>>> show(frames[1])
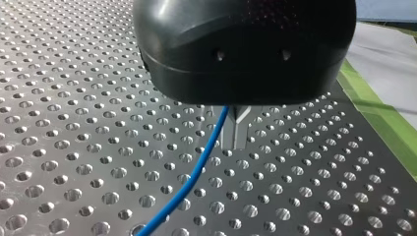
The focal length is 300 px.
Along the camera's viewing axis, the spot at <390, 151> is 25 centimeters out.
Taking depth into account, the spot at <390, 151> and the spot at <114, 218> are 23 centimeters apart.
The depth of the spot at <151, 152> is 20 centimeters.
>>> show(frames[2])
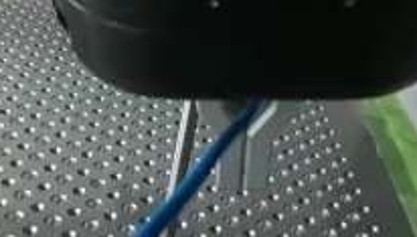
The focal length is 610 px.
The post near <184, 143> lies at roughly 28 centimeters from the camera.
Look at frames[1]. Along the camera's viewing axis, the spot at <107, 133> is 21 centimeters out.
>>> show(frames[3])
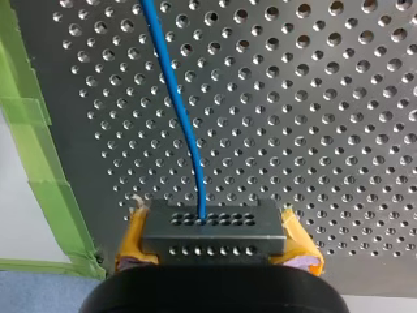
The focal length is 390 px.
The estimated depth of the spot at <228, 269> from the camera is 8 centimeters.
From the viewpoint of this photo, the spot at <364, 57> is 27 centimeters away.
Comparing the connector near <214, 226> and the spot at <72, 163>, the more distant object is the spot at <72, 163>.
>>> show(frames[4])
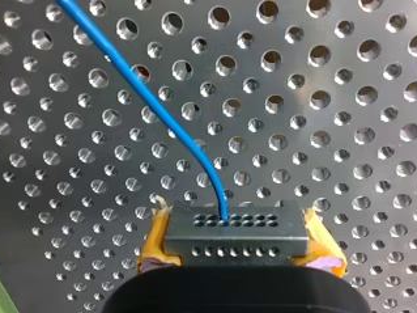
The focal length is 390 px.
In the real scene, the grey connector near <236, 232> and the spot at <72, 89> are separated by 12 centimeters, point to point.
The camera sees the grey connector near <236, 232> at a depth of 11 centimeters.
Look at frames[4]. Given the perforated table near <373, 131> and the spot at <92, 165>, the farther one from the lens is the spot at <92, 165>.
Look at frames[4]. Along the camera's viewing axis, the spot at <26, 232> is 25 centimeters out.
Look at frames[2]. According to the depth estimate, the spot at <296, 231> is 37 centimeters from the camera.
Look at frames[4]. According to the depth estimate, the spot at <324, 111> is 18 centimeters from the camera.
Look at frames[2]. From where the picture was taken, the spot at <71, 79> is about 48 centimeters away.
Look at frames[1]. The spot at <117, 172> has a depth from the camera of 18 centimeters.
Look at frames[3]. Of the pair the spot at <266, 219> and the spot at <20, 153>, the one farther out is the spot at <20, 153>.
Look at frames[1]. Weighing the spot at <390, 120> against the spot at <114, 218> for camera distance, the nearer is the spot at <114, 218>.
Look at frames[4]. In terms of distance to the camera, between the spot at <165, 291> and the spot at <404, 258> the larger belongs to the spot at <404, 258>.
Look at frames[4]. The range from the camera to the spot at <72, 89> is 19 centimeters.
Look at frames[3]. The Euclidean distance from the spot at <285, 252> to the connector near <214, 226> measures 2 centimeters.
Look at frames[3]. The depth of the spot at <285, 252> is 11 centimeters.
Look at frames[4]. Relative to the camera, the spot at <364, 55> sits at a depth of 17 centimeters.
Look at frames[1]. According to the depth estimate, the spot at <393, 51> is 57 centimeters from the camera.
